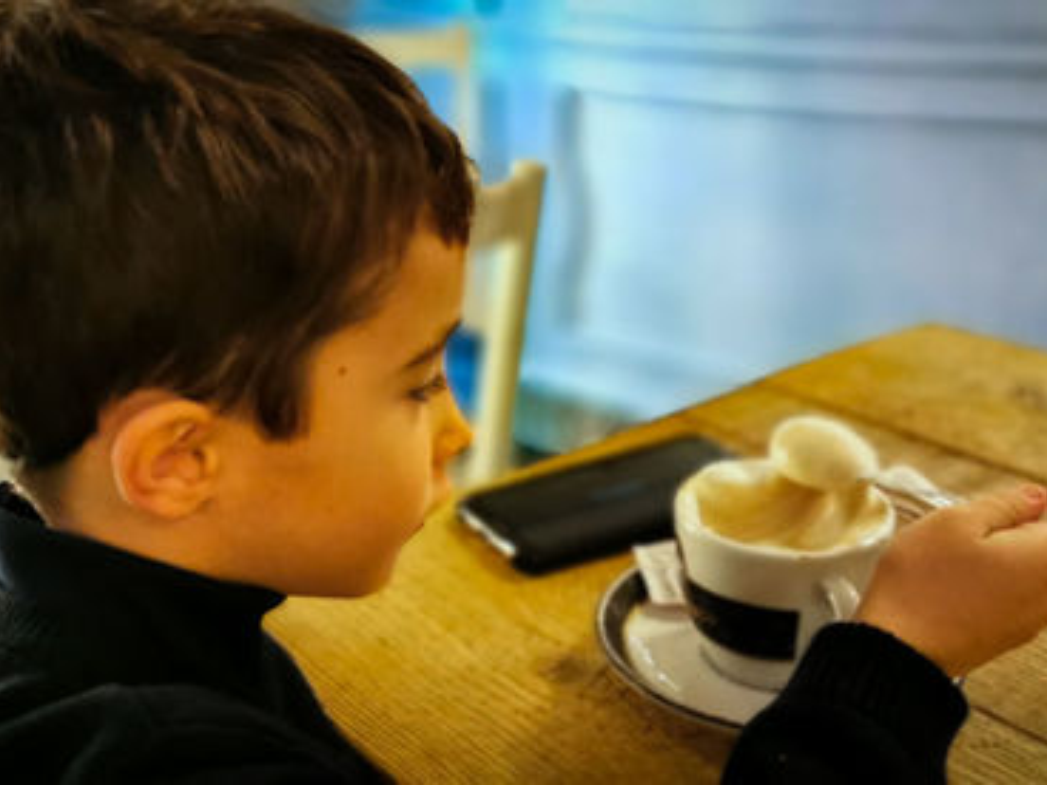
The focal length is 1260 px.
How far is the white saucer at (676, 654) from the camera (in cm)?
68.4
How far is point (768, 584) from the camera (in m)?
0.636
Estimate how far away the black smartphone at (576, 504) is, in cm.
81.1
